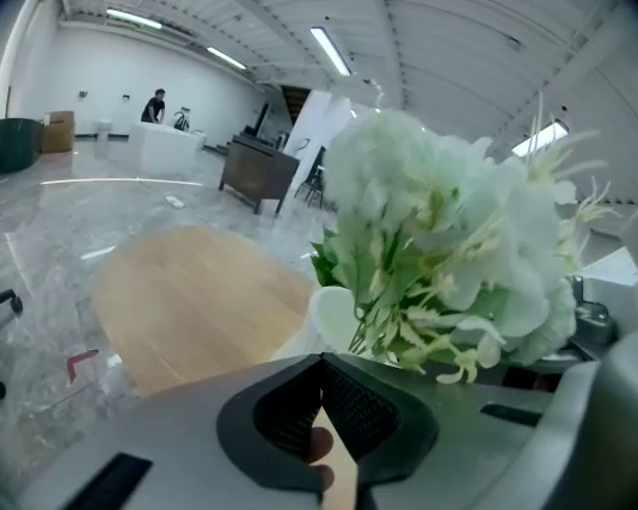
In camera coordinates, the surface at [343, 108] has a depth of 3.9 meters.
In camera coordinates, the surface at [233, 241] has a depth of 0.6 meters.
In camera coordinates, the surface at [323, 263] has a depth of 0.4 meters.
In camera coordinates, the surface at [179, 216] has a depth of 1.3 meters.
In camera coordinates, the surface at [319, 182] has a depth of 3.5 meters.
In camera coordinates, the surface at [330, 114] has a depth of 3.8 meters.
